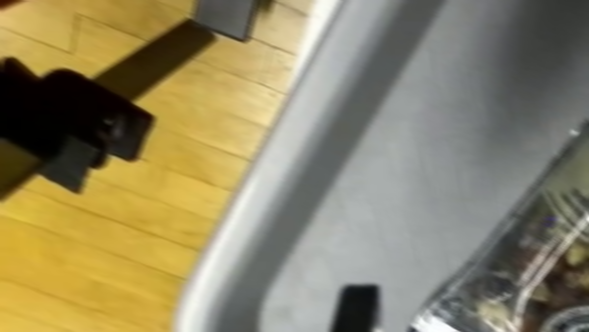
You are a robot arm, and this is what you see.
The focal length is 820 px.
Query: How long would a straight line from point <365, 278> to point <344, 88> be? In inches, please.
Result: My estimate is 2.3 in.
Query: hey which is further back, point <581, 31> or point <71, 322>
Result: Point <71, 322>, by depth.
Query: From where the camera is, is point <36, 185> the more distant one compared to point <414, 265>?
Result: yes
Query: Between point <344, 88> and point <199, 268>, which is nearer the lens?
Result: It looks like point <344, 88> is nearer.
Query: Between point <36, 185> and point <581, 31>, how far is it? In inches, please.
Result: My estimate is 49.5 in.
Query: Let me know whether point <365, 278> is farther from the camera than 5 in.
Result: yes
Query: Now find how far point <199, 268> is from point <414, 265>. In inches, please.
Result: Around 2.3 in.
